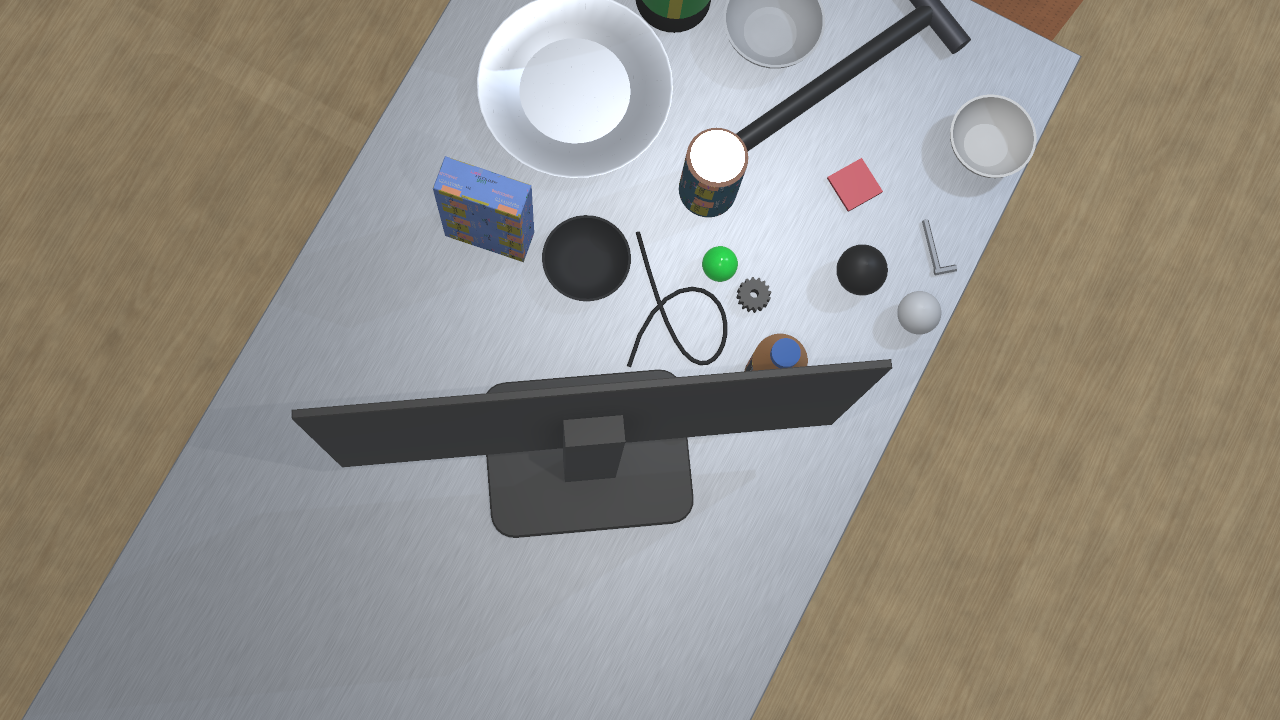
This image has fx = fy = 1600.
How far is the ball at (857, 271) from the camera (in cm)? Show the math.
Physical span ≈ 5.4 cm
Edge pixels: (838, 278), (885, 262)
Span in pixels = √((885 - 838)² + (278 - 262)²) = 50 px
Depth = focal length × physical span / span in pixels = 1600 × 5.4 / 50 = 172.8 cm
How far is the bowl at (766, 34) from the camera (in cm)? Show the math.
Physical span ≈ 10.9 cm
Edge pixels: (727, 34), (822, 34)
Span in pixels = 822 - 727 = 95 px
Depth = focal length × physical span / span in pixels = 1600 × 10.9 / 95 = 183.6 cm
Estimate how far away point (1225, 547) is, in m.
2.492
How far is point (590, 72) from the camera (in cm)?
183.0
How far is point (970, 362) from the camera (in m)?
2.530
